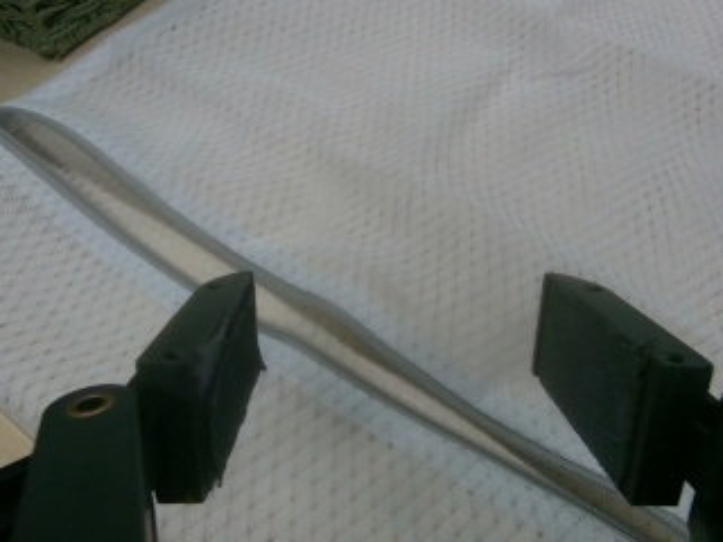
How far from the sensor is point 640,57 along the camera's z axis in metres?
0.26

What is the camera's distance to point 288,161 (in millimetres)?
223

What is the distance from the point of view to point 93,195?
0.705 ft

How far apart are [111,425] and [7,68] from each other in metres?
0.29

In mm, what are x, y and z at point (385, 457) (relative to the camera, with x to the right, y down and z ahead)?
(8, 60, 158)

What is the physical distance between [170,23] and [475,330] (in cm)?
24.5

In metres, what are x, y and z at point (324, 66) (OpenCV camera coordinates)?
(-0.019, -0.106, 0.254)

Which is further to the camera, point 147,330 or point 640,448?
point 147,330

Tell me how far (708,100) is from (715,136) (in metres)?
0.03

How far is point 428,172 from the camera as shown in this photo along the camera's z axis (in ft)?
0.71

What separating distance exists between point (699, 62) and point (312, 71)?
0.20 meters

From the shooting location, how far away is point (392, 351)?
174 mm

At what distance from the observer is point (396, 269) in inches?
7.51

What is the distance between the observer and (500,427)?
162mm

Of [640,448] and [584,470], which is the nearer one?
[640,448]

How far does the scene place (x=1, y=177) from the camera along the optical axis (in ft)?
0.72

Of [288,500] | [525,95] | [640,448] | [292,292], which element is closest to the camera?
[640,448]

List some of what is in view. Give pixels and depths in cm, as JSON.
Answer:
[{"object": "zipper", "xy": [326, 328], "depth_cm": 18.1}]
